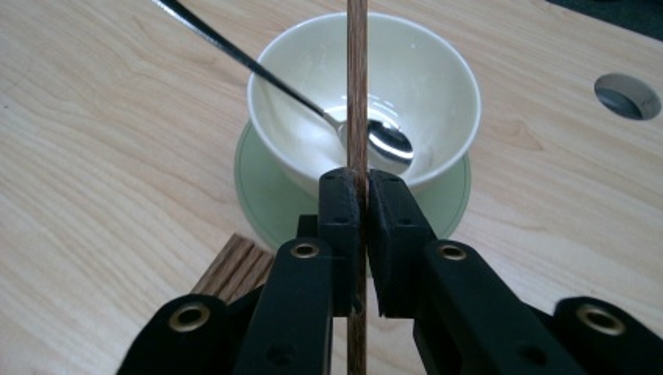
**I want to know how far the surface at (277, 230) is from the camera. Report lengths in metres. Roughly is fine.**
I'd say 0.21 m.

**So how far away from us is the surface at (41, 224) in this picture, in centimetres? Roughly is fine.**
The depth is 21 cm.

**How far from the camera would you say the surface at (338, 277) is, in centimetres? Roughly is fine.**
Looks like 8 cm.

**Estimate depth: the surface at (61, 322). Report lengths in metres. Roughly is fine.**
0.19 m, roughly.

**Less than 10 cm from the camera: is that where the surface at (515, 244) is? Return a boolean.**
False

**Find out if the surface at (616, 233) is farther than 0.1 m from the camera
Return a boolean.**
True

